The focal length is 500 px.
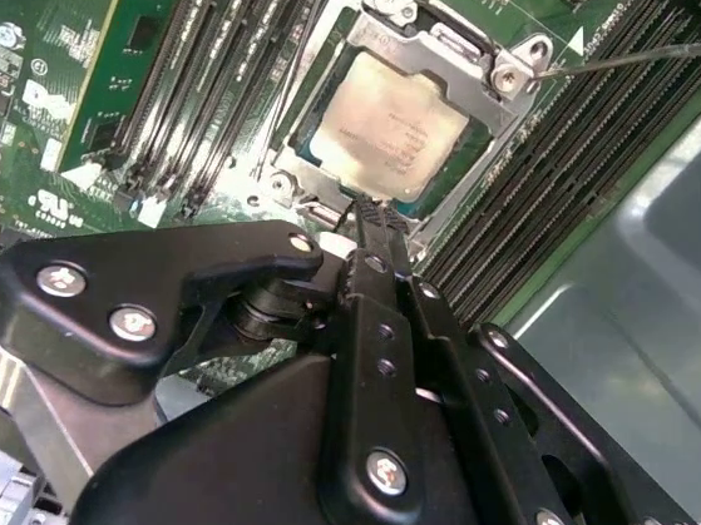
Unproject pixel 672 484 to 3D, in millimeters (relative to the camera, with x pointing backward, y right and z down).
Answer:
(-130, 83, 57)

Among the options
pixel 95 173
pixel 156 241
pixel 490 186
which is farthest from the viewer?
pixel 490 186

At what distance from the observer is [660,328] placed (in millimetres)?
153

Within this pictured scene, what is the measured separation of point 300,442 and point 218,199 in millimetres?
131

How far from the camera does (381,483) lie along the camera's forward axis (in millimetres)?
61

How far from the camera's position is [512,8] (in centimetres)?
15.5

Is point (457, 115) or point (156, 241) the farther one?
point (457, 115)

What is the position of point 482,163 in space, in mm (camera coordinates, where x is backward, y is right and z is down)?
(-178, 47, -35)

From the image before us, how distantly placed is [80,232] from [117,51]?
0.08m

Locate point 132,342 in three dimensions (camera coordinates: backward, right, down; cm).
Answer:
(-6.5, -2.9, 1.1)

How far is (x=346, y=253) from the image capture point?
0.435ft

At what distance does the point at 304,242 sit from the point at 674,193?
0.14 metres

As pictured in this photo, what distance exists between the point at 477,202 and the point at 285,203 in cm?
7.1

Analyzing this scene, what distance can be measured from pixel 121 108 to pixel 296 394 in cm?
12.1

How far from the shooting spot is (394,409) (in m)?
0.07

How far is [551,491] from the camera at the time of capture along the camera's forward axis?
0.07 meters

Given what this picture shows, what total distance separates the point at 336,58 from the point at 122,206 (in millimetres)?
87

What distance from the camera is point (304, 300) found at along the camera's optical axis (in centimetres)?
11.0

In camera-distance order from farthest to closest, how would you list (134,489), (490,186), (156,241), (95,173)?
(490,186) → (95,173) → (156,241) → (134,489)

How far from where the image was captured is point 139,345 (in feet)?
0.21

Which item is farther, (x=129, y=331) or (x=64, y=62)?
(x=64, y=62)

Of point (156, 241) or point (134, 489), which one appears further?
point (156, 241)

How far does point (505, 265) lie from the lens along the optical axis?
0.653 ft
